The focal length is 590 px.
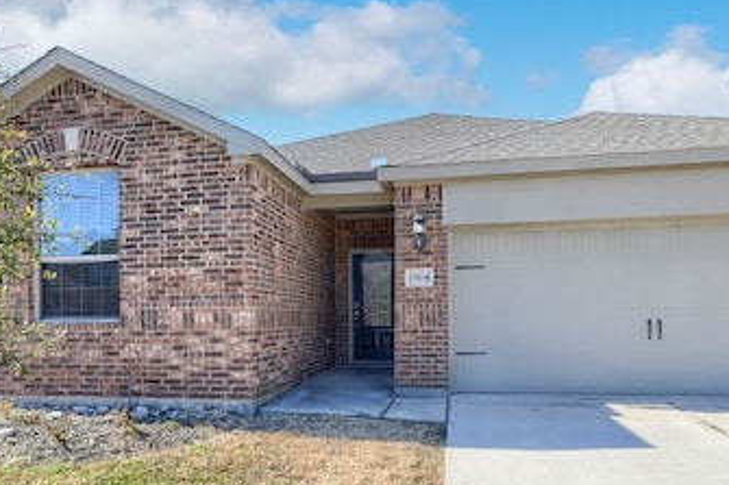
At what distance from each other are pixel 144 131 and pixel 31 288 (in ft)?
7.82

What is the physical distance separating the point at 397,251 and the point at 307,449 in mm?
3566

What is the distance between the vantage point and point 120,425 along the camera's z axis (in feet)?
19.3

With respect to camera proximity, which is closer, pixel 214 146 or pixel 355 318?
pixel 214 146

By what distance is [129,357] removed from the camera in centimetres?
690

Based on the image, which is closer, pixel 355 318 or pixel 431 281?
pixel 431 281

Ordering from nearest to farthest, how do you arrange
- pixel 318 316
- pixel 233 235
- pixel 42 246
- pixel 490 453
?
pixel 42 246
pixel 490 453
pixel 233 235
pixel 318 316

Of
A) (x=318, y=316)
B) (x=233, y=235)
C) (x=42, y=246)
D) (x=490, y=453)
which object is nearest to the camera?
(x=42, y=246)

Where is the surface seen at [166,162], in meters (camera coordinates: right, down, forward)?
(-2.33, -0.90, 7.06)

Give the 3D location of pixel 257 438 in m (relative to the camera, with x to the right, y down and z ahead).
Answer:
(-1.06, 1.94, 5.61)

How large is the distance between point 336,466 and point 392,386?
13.0ft

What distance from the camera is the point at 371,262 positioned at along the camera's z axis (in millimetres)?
11020

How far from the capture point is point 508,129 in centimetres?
1243

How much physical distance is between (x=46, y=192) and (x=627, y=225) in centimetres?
694

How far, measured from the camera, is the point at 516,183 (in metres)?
7.92

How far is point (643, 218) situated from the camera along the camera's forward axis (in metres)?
7.77

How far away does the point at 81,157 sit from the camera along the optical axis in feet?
23.5

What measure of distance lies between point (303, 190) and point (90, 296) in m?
3.19

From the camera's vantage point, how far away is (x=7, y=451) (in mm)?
5115

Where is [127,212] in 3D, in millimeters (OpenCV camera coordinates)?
(-2830, -329, 7087)

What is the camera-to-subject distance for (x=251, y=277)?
687cm

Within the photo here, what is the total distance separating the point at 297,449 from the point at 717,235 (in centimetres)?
610

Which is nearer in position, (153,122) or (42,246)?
(42,246)
